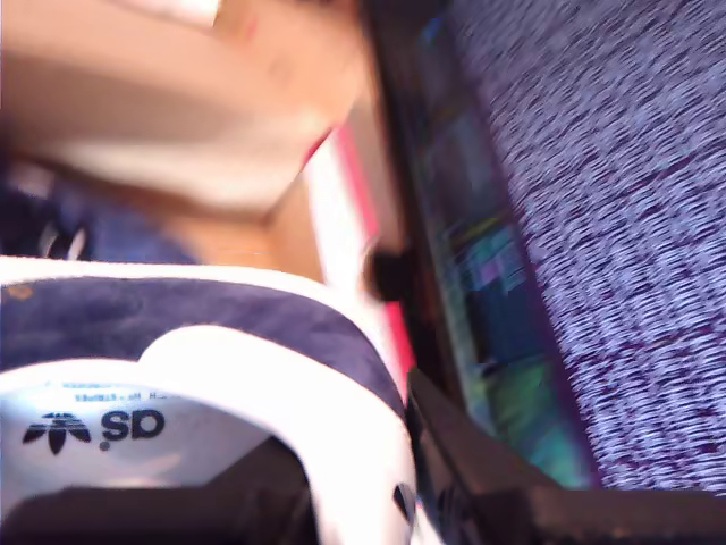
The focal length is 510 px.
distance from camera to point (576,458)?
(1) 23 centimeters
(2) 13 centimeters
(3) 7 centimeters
1
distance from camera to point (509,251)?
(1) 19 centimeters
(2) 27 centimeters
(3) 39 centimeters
2
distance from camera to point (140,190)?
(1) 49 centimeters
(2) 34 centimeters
2
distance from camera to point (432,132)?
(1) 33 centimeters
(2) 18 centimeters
1
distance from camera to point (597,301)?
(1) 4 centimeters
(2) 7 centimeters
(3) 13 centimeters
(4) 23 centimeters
4
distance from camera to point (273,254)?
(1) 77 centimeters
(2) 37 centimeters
2
